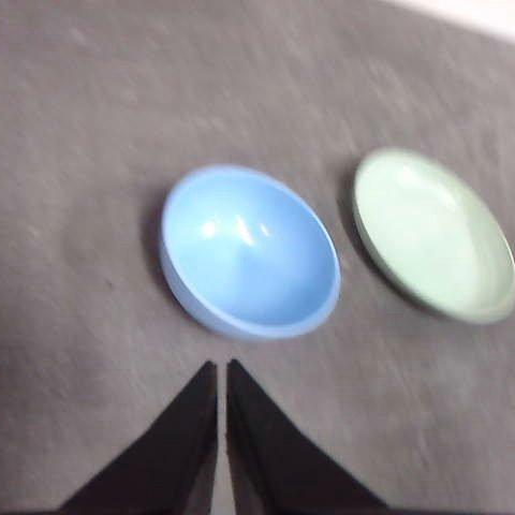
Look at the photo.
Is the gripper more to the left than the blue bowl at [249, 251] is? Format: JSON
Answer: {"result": true}
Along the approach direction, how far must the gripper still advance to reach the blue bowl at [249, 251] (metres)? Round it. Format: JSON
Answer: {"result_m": 0.26}
